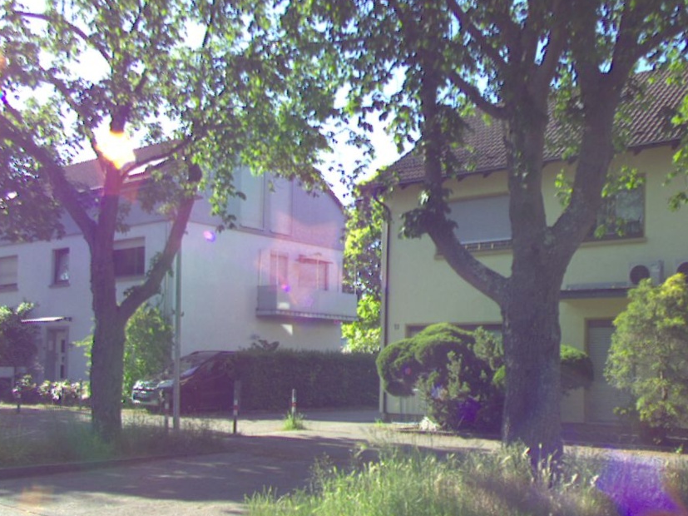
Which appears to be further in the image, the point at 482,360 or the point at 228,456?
the point at 482,360

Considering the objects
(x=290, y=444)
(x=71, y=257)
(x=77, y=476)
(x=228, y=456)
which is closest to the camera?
(x=77, y=476)

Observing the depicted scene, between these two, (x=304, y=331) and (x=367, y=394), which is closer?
(x=367, y=394)

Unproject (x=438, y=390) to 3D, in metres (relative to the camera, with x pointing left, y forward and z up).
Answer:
(-1.96, 17.09, -2.69)

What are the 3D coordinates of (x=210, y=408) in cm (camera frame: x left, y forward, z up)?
(391, 2422, -431)

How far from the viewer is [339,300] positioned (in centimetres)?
3205

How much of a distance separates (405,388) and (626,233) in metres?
5.85

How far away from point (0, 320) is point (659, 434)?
83.0 feet

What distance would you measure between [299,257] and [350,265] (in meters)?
7.68

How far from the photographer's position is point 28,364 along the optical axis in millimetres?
31690

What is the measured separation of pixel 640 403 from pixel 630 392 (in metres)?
0.29

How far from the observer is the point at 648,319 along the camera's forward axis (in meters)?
14.3

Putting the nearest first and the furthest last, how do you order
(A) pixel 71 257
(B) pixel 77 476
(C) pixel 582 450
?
1. (C) pixel 582 450
2. (B) pixel 77 476
3. (A) pixel 71 257

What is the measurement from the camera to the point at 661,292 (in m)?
14.5

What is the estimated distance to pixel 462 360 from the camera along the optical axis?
1714cm

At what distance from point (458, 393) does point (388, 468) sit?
4.45 metres

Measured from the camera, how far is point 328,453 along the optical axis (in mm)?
14440

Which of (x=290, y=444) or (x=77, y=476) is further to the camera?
(x=290, y=444)

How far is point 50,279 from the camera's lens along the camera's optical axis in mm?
31724

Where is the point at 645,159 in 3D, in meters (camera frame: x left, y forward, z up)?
(-6.35, 17.61, 1.99)

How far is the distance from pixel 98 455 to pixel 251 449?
2992mm

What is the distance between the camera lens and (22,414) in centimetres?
2521

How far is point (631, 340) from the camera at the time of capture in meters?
14.4
